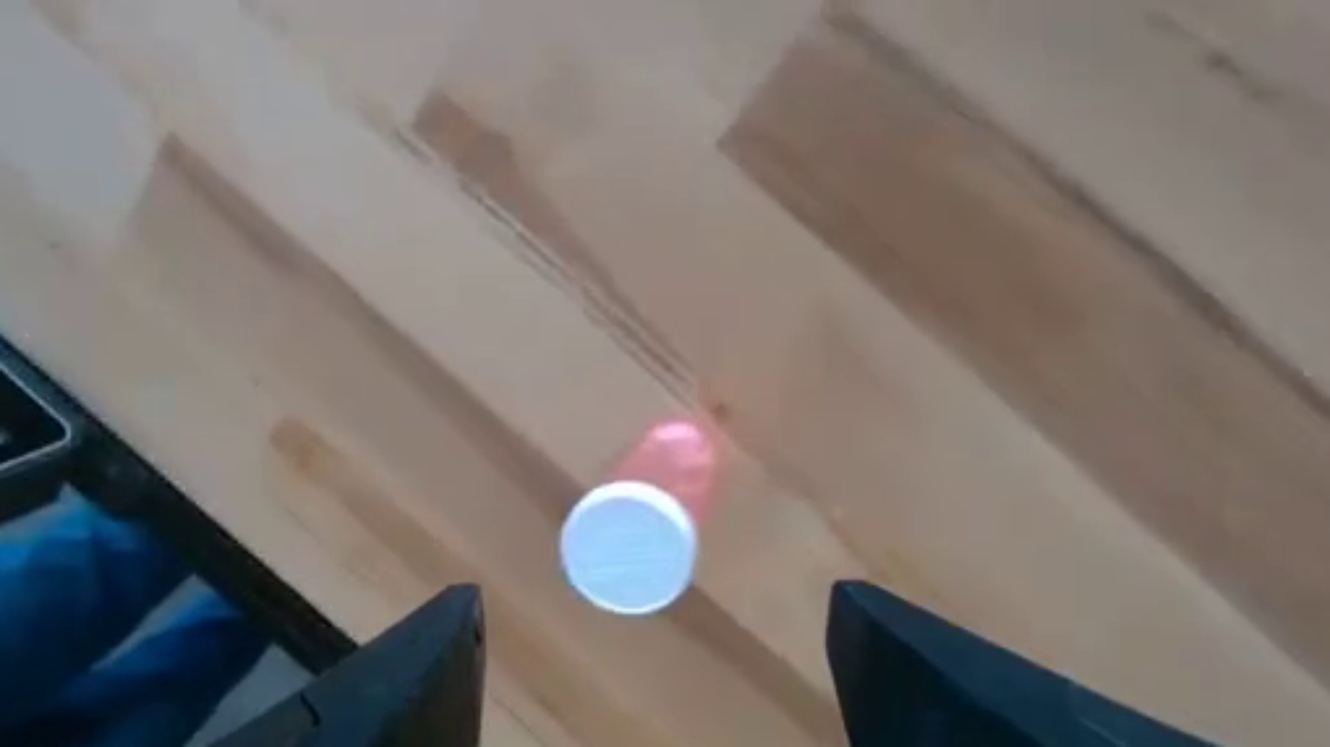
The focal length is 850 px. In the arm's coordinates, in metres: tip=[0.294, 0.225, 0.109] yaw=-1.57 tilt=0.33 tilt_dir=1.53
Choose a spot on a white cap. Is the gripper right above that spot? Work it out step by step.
White cap: pixel (651, 547)
Going straight down, the gripper lands at: (780, 394)
Gap right in the picture: about -0.013 m
Gap up in the picture: about -0.012 m
Picture right, in the arm's axes = (cos(yaw), sin(yaw)) = (cos(-1.57), sin(-1.57)) = (0.001, -1.000)
Picture up, in the arm's axes = (-sin(yaw), cos(yaw)) = (1.000, 0.001)
Move = gap right * picture right + gap up * picture up = -0.013 * (0.001, -1.000) + (-0.012) * (1.000, 0.001) = (-0.012, 0.013) m
New position = tip + move = (0.294, 0.225) + (-0.012, 0.013) = (0.282, 0.238) m
Length of the move = sqrt((-0.012)^2 + 0.013^2) = 0.018 m
Lined up (within 0.02 m)? 0.018 < 0.02, so yes
